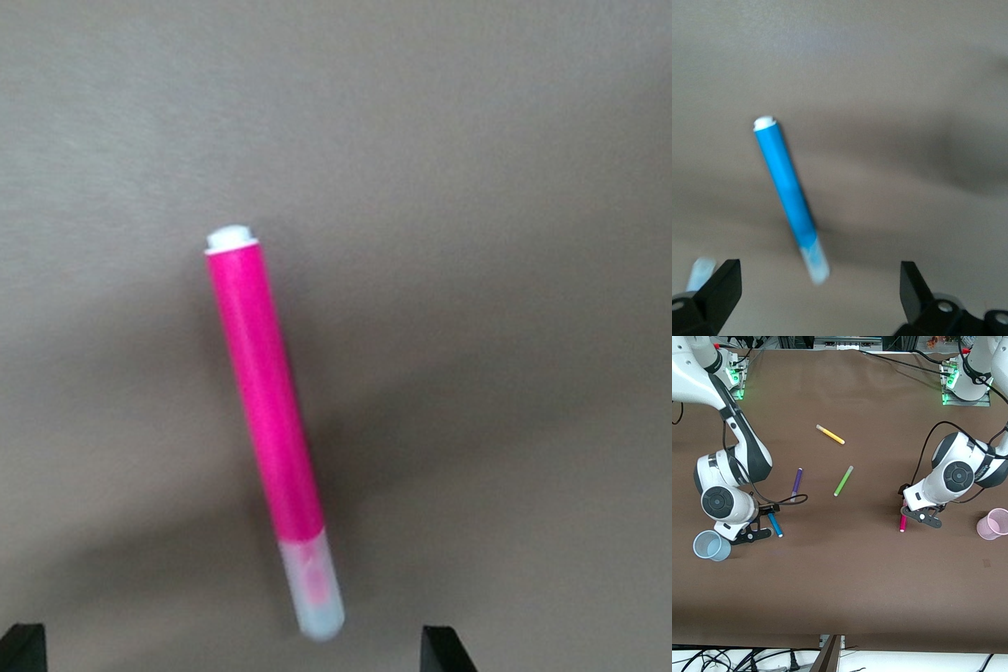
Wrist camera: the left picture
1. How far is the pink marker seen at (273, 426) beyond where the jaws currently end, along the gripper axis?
About 1.8 cm, forward only.
